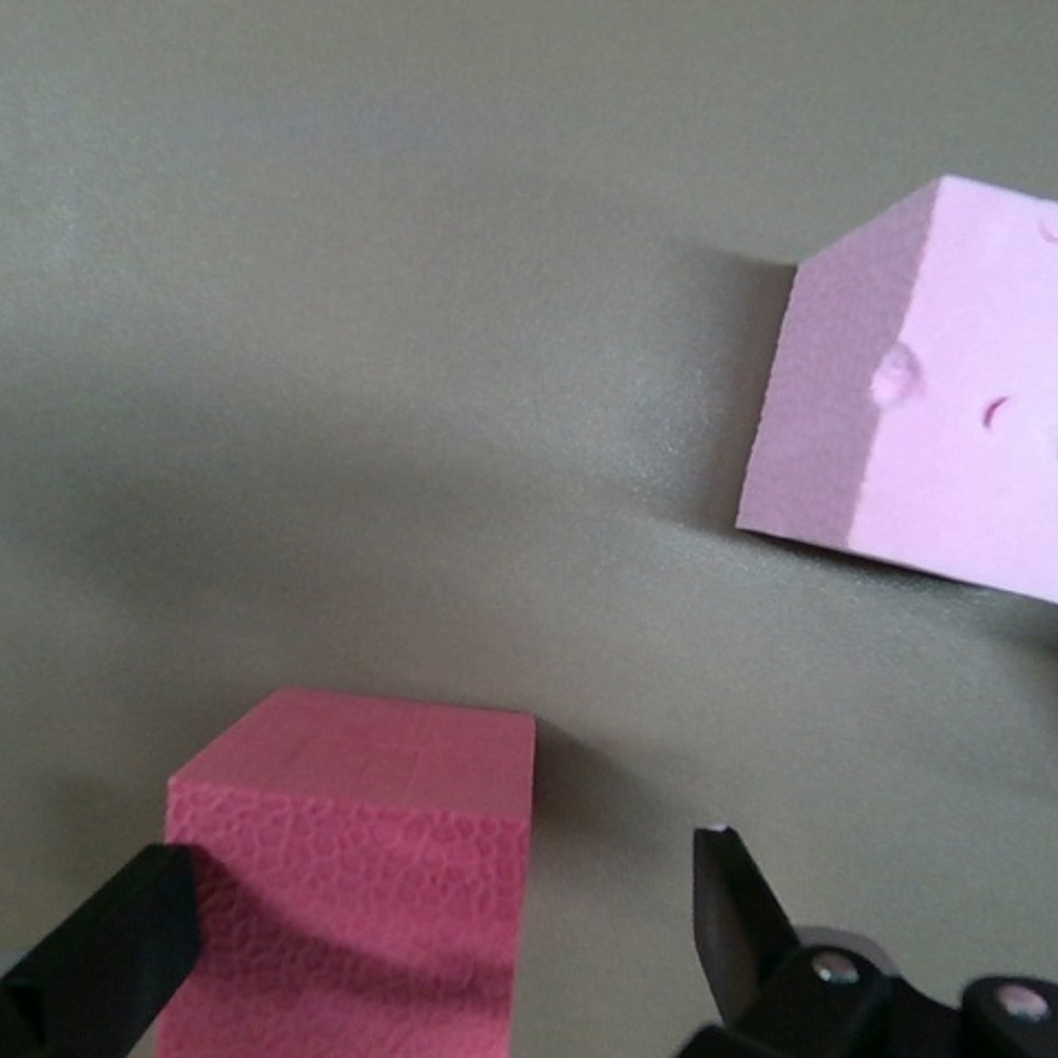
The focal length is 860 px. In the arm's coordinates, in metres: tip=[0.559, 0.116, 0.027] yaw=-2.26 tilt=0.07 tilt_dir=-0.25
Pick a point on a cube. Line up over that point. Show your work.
Cube: at (353, 884)
Spot straight below the gripper: (444, 842)
Offset right in the picture ≈ -0.012 m
Offset up in the picture ≈ 0.005 m (as if seen from straight overhead; perspective puts the point's pixel below the landing spot)
Picture right, in the arm's axes = (cos(yaw), sin(yaw)) = (cos(-2.26), sin(-2.26)) = (-0.636, -0.772)
Picture up, in the arm's axes = (-sin(yaw), cos(yaw)) = (0.772, -0.636)
Move = offset right × picture right + offset up × picture up = -0.012 × (-0.636, -0.772) + 0.005 × (0.772, -0.636) = (0.011, 0.006) m
New position = tip + move = (0.559, 0.116) + (0.011, 0.006) = (0.570, 0.122) m
Length of the move = √(0.011² + 0.006²) = 0.013 m
Lined up already (within 0.02 m)? 0.013 < 0.02, so yes
